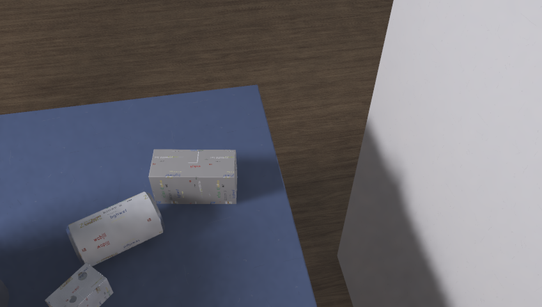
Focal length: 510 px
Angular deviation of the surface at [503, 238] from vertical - 0 deg
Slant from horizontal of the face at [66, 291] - 0 deg
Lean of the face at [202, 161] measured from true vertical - 90 deg
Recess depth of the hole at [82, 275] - 0.4 cm
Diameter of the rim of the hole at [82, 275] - 1.3 cm
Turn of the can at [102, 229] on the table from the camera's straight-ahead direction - 57 deg
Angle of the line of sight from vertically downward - 41 deg
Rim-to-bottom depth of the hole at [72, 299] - 0.4 cm
